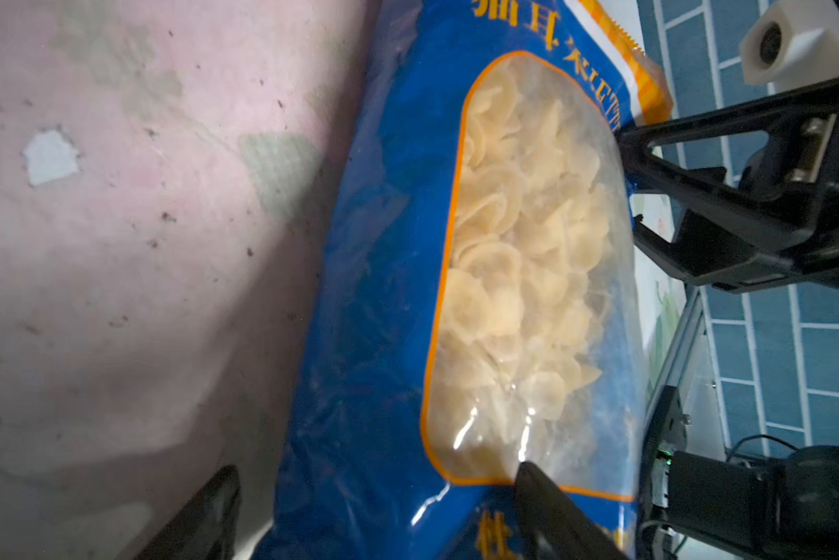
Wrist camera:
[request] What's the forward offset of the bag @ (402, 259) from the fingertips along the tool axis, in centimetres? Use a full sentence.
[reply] Looking down the gripper's axis, the fingertips are behind the bag @ (402, 259) by 1.9 cm.
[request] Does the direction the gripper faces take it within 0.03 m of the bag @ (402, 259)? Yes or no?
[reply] no
